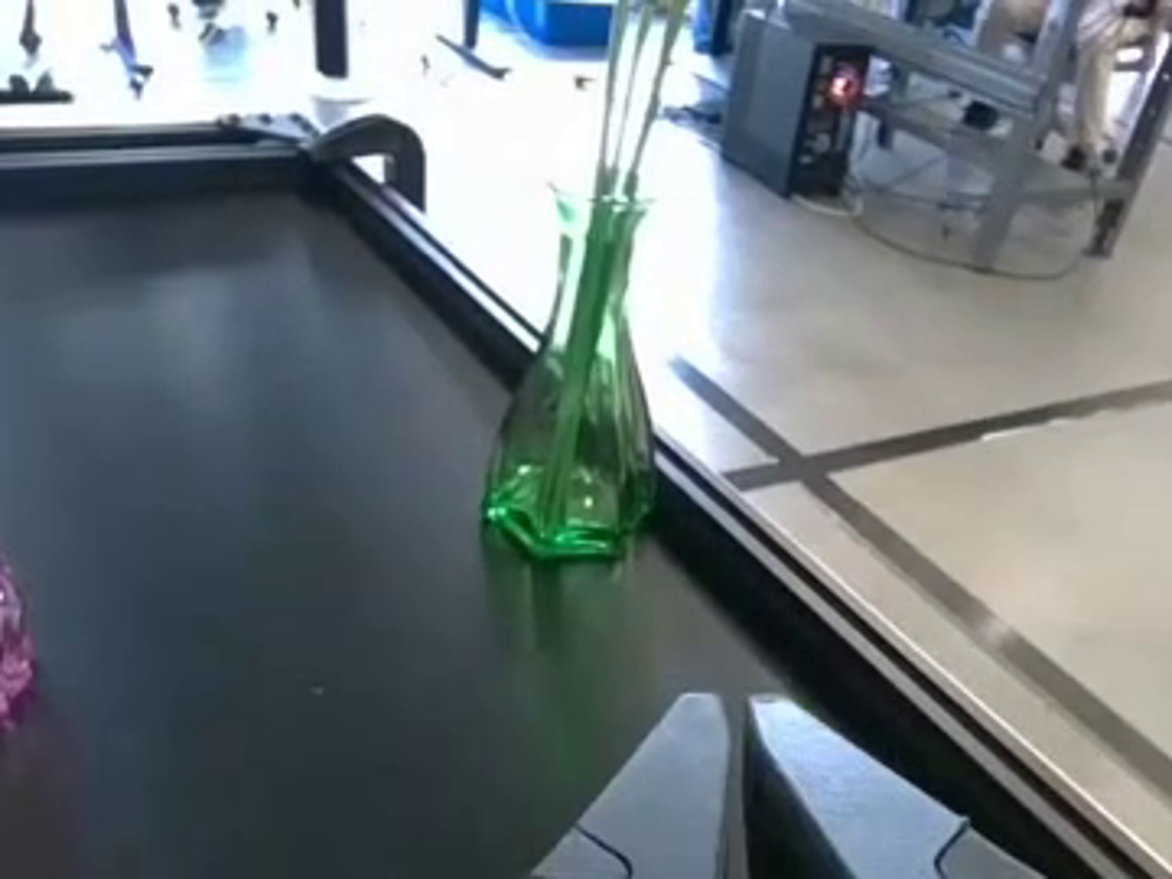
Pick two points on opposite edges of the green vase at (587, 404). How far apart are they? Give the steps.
Actual size: about 12.5 cm
Edges: (556, 559), (628, 201)
Size in pixels = sqrt((628 - 556)^2 + (559 - 201)^2) = 365 px
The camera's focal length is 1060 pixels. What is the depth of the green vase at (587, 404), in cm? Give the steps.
Distance = focal length * actual size / size in pixels = 1060 * 12.5 / 365 = 36.3 cm
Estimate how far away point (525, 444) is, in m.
0.373
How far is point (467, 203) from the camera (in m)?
3.030
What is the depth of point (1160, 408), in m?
2.523
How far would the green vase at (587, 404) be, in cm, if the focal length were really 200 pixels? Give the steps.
Distance = focal length * actual size / size in pixels = 200 * 12.5 / 365 = 6.8 cm
